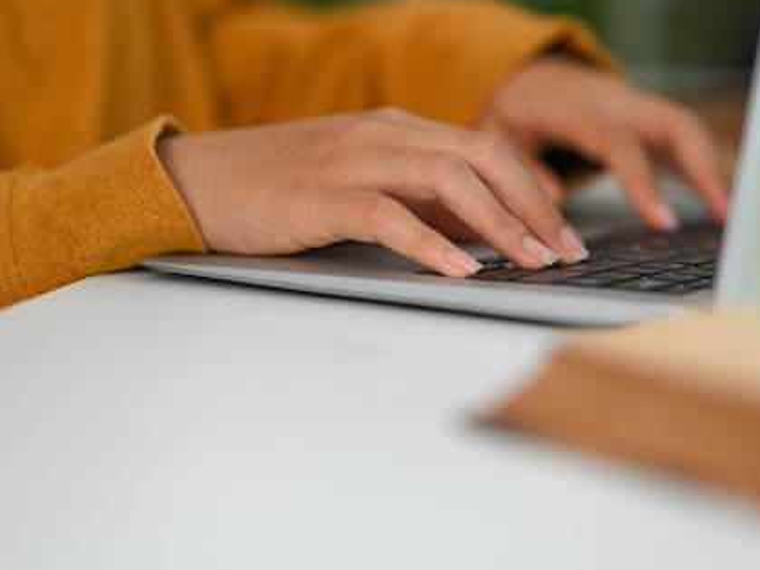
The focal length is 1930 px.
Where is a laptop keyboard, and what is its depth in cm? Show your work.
Pixel: (631, 263)
Edges: (474, 277), (718, 252)
Apparent span = sqrt((718 - 474)**2 + (277 - 252)**2) = 245 px
Physical span ~ 9.5 cm
Distance = focal length * physical span / apparent span = 1930 * 9.5 / 245 = 74.8 cm
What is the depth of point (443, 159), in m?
0.74
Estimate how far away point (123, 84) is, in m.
1.09
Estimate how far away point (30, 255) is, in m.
0.75
